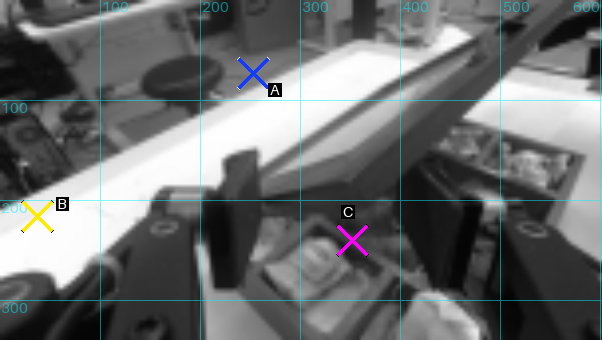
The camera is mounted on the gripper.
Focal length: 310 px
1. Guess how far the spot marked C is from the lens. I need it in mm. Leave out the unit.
209
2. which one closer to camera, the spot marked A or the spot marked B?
spot marked B
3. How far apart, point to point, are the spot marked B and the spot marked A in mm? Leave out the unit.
1995
